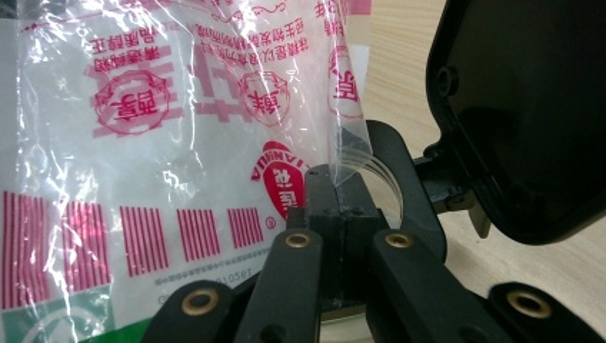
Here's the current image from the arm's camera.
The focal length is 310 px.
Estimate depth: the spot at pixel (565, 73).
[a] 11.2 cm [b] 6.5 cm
[b] 6.5 cm
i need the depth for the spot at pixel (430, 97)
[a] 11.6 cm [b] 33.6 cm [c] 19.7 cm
[a] 11.6 cm
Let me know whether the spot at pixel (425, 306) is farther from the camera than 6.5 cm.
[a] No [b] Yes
[a] No
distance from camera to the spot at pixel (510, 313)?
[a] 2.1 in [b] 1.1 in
[a] 2.1 in
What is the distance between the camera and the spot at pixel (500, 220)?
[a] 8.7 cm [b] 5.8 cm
[a] 8.7 cm
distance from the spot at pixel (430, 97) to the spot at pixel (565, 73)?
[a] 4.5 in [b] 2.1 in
[b] 2.1 in
